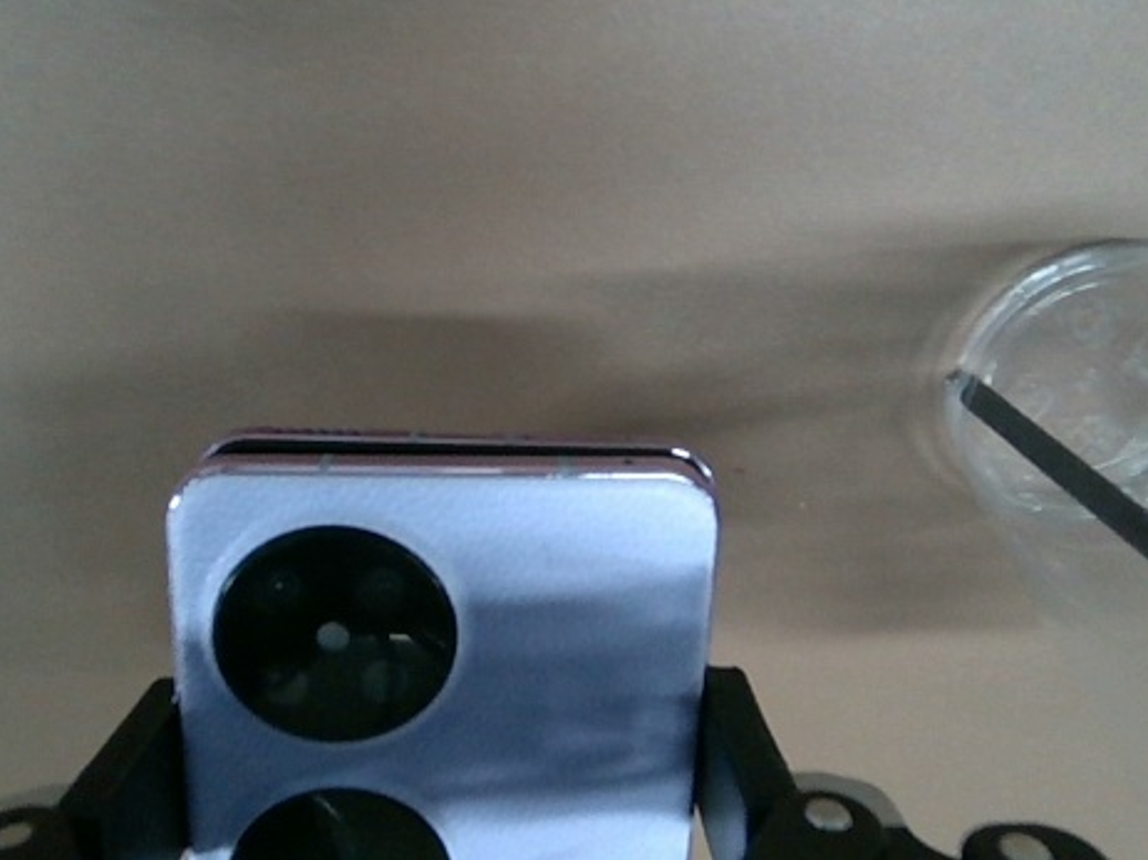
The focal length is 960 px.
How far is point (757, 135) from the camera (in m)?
0.175
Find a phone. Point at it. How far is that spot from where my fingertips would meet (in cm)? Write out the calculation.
Where the fingertips would meet: pixel (448, 700), depth ≈ 16.4 cm
Phone: pixel (442, 638), depth ≈ 13.1 cm
Ahead = object depth - fingertip depth = 13.1 - 16.4 = -3.3 cm
Right of the fingertips ≈ 0.1 cm
Down from the fingertips ≈ -2.1 cm
Straight-line distance = sqrt(ahead^2 + right^2 + down^2) = sqrt((-3.3)^2 + 0.1^2 + (-2.1)^2) = 3.9 cm
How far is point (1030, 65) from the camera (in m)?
0.168
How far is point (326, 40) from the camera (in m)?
0.171
